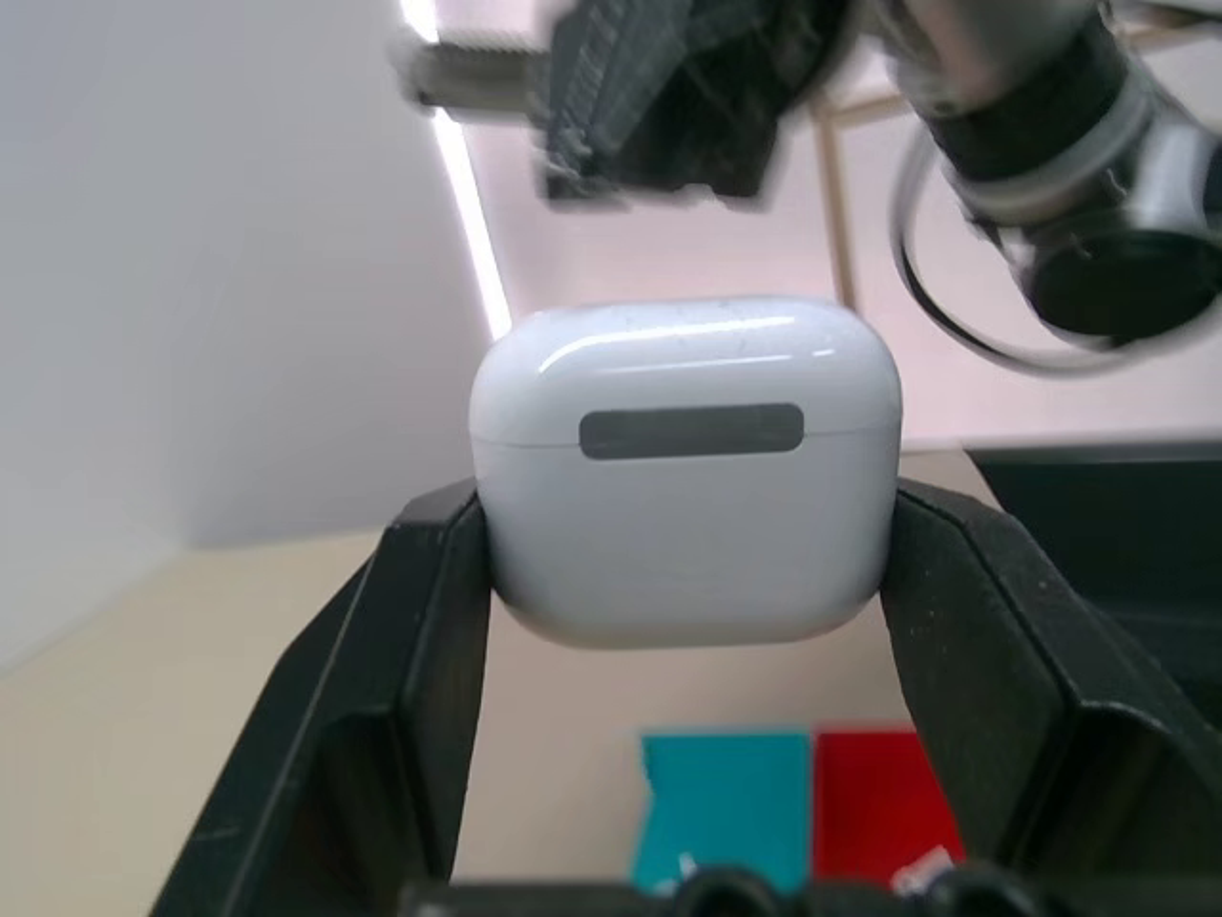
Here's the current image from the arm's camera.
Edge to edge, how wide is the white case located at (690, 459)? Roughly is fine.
roughly 5 cm
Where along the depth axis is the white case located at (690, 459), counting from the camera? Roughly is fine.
roughly 8 cm
